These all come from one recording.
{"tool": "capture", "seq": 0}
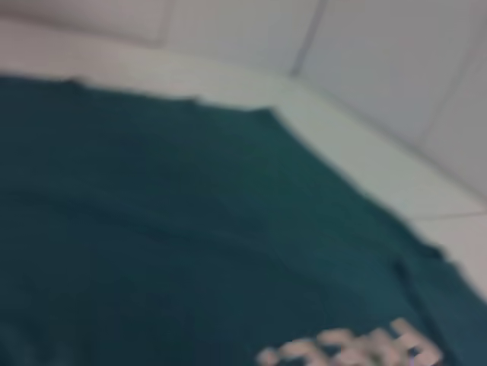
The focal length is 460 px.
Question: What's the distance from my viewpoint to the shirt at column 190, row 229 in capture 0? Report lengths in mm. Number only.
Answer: 425

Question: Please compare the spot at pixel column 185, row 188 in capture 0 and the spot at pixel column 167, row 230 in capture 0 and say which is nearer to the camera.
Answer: spot at pixel column 167, row 230 in capture 0

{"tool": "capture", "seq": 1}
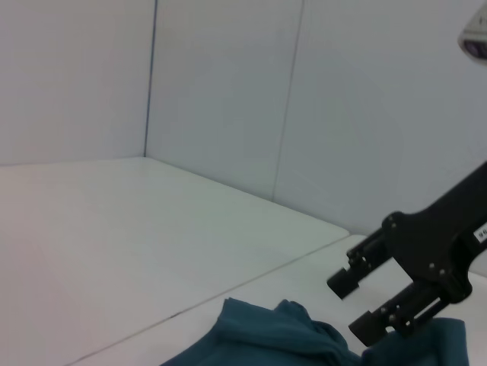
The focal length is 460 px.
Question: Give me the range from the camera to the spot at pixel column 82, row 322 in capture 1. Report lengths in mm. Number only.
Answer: 464

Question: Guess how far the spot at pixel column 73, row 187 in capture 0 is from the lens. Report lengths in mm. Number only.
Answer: 415

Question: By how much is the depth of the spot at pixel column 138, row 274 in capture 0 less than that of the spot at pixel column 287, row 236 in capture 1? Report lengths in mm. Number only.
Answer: 456

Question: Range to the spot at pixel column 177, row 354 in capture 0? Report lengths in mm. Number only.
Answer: 294

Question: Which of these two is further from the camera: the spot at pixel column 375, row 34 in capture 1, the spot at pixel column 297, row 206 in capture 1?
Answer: spot at pixel column 297, row 206 in capture 1

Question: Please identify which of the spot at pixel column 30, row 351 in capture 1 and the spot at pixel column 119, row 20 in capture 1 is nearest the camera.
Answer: spot at pixel column 30, row 351 in capture 1

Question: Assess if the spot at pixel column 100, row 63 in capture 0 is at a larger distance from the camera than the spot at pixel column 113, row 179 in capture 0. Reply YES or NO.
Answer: YES

